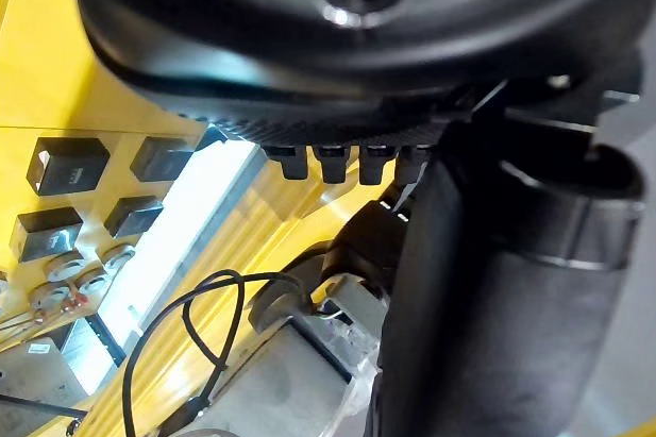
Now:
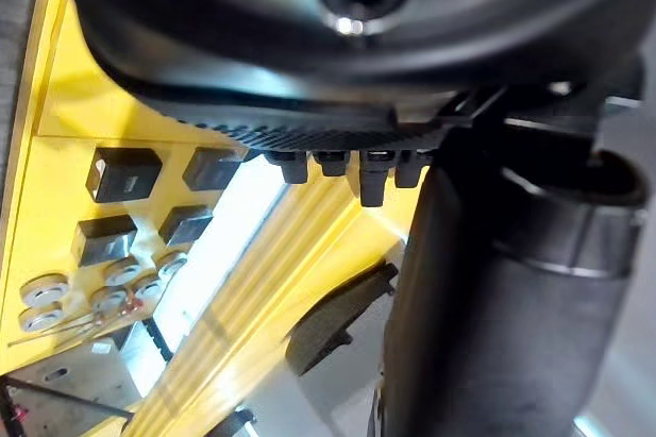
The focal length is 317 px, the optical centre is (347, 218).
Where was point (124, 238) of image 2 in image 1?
[68, 231]
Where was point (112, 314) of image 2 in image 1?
[54, 311]
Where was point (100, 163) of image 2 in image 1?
[43, 154]
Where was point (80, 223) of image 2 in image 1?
[20, 217]
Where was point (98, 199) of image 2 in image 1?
[41, 191]
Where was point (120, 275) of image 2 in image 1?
[63, 270]
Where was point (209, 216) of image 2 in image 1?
[159, 207]
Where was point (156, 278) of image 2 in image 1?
[102, 272]
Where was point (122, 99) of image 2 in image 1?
[70, 86]
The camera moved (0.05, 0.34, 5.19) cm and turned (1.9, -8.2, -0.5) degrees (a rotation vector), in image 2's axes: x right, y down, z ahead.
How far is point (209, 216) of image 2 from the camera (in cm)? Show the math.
Match in image 1: (159, 207)
Lens distortion: small
Without the rotation = (159, 207) rotated by (-1.9, 8.2, 0.5) degrees = (216, 217)
Disparity in x = 216 - 209 = 7 px, too small to triangulate
Estimated depth ≈ 97.9 cm
